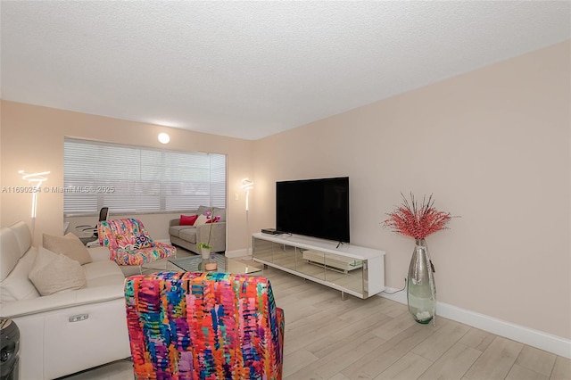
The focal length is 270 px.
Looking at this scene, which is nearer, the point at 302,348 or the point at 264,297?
the point at 264,297

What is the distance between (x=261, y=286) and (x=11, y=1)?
2.31 m

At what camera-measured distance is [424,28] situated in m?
1.93

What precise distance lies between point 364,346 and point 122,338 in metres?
1.85

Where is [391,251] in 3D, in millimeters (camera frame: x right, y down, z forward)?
(1275, 737, 3199)

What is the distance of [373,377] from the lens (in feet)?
6.02

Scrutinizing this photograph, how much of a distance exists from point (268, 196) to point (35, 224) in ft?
11.2

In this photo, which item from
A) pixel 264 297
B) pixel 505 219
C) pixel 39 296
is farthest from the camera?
pixel 505 219

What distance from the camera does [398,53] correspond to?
7.45 feet

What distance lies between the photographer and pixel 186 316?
1177 millimetres

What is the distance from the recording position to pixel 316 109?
3689mm

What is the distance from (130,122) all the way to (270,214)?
282 centimetres

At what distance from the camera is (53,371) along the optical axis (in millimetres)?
1654

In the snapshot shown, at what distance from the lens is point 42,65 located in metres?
2.44

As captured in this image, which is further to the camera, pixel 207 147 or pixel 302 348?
pixel 207 147

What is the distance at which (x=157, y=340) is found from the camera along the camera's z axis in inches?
47.6

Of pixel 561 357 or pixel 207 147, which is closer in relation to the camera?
pixel 561 357

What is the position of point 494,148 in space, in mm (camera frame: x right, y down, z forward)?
(1922, -381, 2438)

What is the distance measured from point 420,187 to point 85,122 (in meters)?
4.56

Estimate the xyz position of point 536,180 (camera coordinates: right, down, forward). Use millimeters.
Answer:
(2095, -78, 2213)

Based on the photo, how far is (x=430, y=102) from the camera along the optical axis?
288cm

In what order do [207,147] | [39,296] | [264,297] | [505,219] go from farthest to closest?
[207,147], [505,219], [39,296], [264,297]

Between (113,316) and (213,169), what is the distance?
5.98 m
